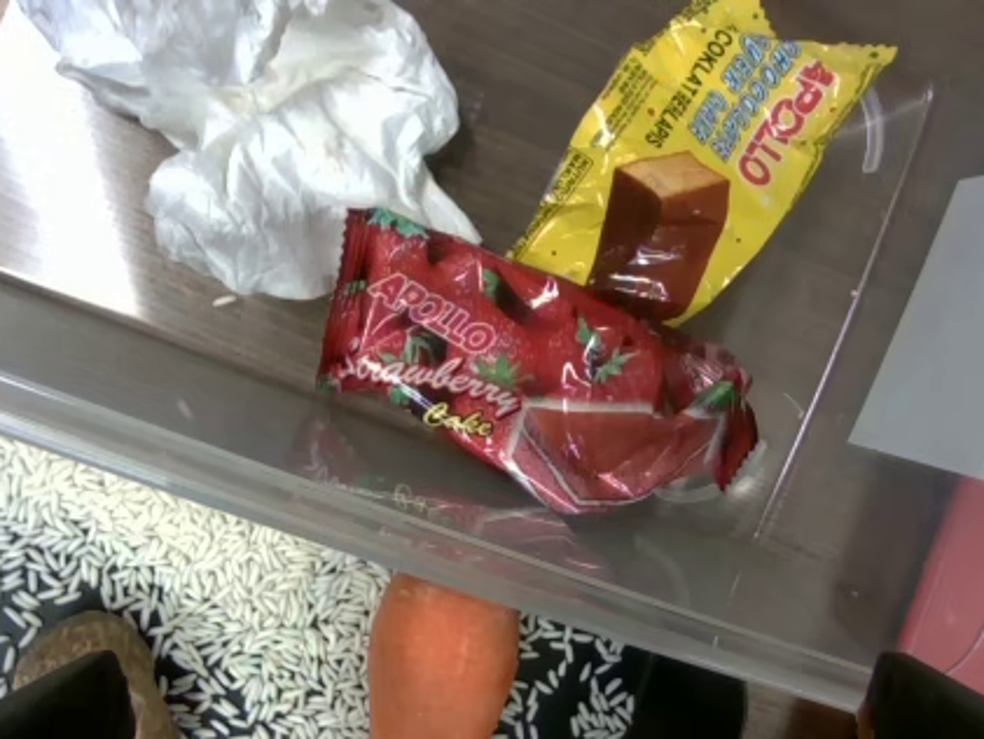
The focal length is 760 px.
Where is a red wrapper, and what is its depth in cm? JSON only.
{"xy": [583, 396], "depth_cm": 18.7}
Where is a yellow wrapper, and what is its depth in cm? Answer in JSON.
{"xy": [718, 113], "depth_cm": 18.5}
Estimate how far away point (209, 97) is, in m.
0.160
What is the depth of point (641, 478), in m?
0.184
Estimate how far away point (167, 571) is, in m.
0.207
